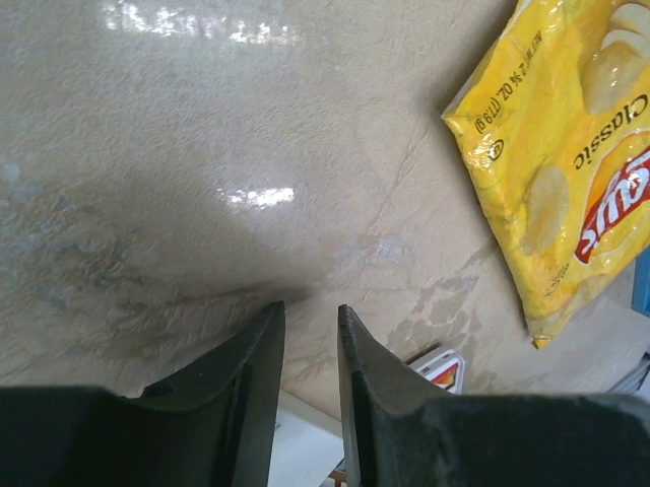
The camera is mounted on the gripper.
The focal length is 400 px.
The forward distance from the fingertips along the approach axis to the yellow chips bag near <549, 117> is 8.7 centimeters.
Relative to the end effector, the yellow chips bag near <549, 117> falls on the right.
